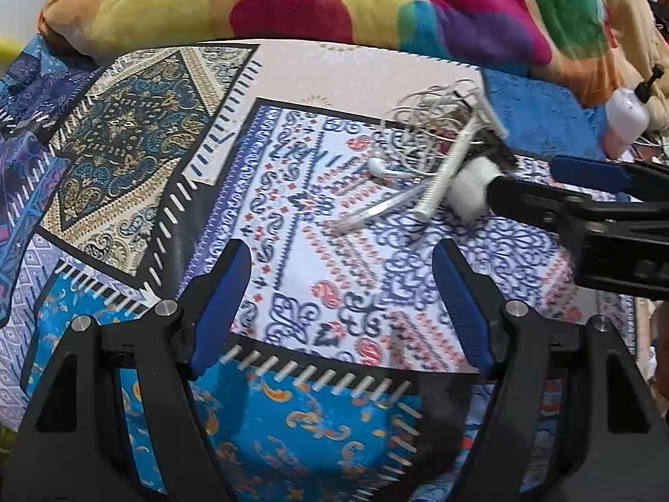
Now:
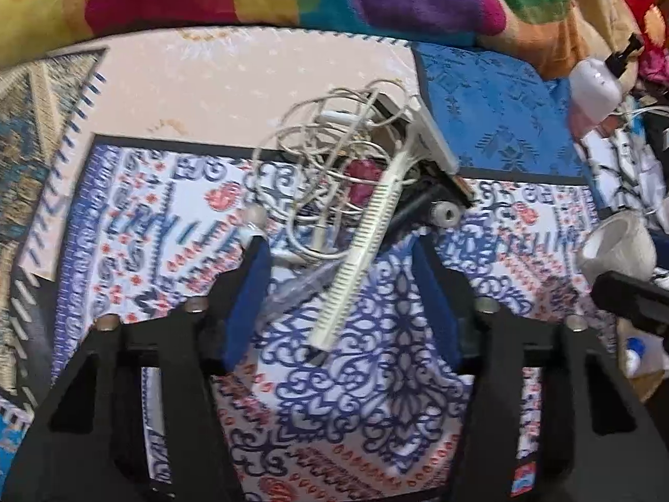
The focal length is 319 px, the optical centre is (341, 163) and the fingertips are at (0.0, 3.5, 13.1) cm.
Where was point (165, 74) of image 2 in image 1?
[310, 69]
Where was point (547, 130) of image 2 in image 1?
[576, 135]
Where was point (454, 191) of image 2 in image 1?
[506, 156]
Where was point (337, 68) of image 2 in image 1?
[430, 78]
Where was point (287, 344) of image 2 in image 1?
[395, 233]
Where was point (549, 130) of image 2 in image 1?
[577, 135]
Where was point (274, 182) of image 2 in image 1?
[392, 139]
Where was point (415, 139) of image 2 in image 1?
[480, 113]
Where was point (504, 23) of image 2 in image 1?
[550, 57]
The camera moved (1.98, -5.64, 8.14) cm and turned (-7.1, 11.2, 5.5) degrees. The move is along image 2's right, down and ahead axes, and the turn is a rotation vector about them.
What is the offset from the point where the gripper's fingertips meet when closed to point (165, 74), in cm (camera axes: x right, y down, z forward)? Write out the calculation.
Match in image 1: (310, 69)
Lens distortion: too large to triangulate
Estimated depth ≈ 16.8 cm
Right of the camera ≈ -10.8 cm
Down from the camera ≈ -5.4 cm
From the fingertips = (right, down, depth) - fingertips = (-10.8, -5.4, 16.8) - (0.0, 3.5, 13.1) = (-10.8, -8.9, 3.7) cm
Between the fingers? no
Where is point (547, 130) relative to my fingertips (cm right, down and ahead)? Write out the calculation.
Match in image 1: (576, 135)
Lens distortion: too large to triangulate
Estimated depth ≈ 20.3 cm
Right of the camera ≈ 15.4 cm
Down from the camera ≈ -2.4 cm
From the fingertips = (right, down, depth) - fingertips = (15.4, -2.4, 20.3) - (0.0, 3.5, 13.1) = (15.4, -5.9, 7.2) cm
Between the fingers? no
